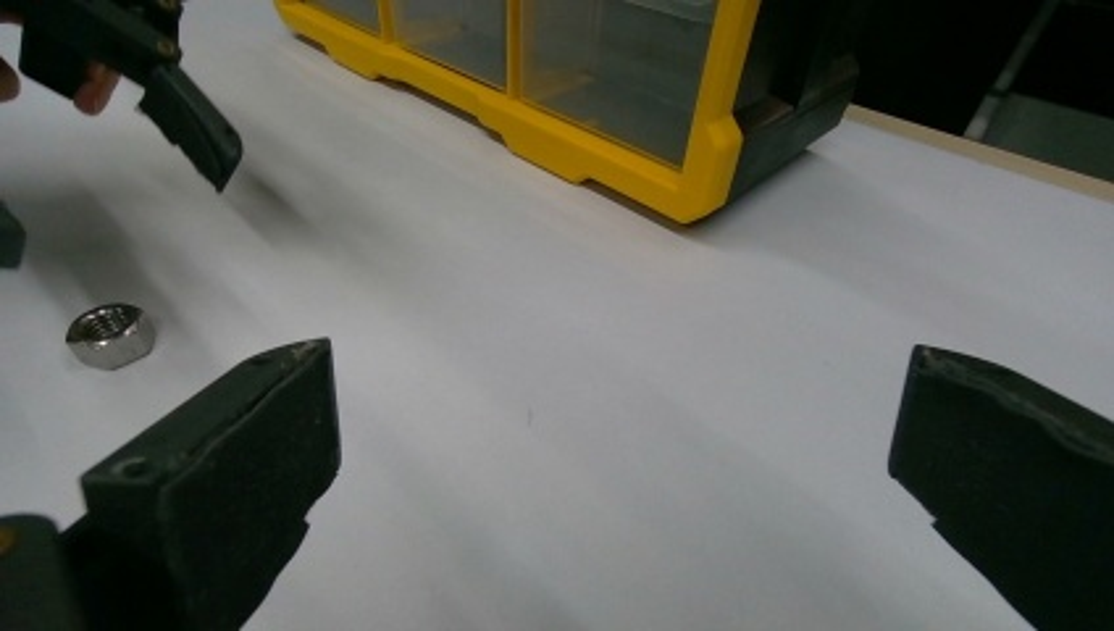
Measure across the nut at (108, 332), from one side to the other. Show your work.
Actual span ≈ 2.4 cm
Opposite edges: (98, 306), (123, 367)
Span in the image = √((123 - 98)² + (367 - 306)²) = 66 px
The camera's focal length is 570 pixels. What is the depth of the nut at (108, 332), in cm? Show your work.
Distance from the camera = focal length × actual span / span in the image = 570 × 2.4 / 66 = 20.7 cm
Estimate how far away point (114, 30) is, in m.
0.192
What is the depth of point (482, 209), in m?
0.282
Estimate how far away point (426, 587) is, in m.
0.147
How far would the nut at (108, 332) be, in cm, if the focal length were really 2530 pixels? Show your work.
Distance from the camera = focal length × actual span / span in the image = 2530 × 2.4 / 66 = 92.0 cm
